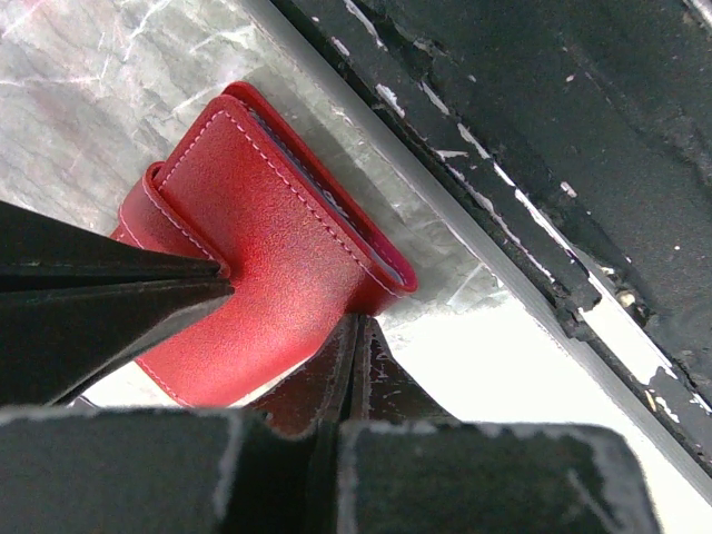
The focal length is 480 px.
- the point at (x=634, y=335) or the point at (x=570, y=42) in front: The point at (x=570, y=42).
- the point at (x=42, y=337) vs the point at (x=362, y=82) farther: The point at (x=362, y=82).
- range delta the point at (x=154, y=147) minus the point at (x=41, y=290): 6.2 cm.
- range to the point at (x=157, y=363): 17.7 cm.
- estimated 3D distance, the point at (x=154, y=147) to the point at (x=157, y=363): 7.6 cm.
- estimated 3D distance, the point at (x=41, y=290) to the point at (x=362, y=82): 8.8 cm.
